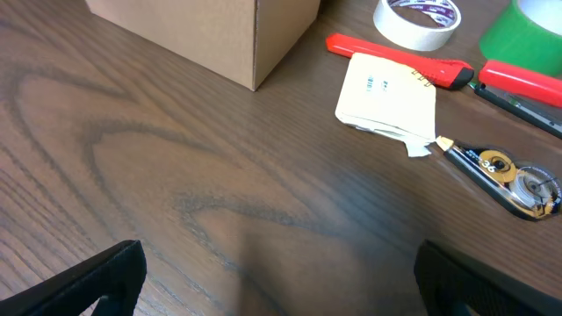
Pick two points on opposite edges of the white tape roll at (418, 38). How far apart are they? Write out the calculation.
Actual span ≈ 8.5 cm
Edges: (375, 25), (458, 25)
Span in pixels = 458 - 375 = 83 px
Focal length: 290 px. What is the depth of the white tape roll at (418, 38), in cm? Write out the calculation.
Depth = focal length * actual span / span in pixels = 290 * 8.5 / 83 = 29.7 cm
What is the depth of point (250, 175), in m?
0.211
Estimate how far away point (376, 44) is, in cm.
28.7
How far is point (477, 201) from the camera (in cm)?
22.0
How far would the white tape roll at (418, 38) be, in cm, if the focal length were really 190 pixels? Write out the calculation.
Depth = focal length * actual span / span in pixels = 190 * 8.5 / 83 = 19.5 cm
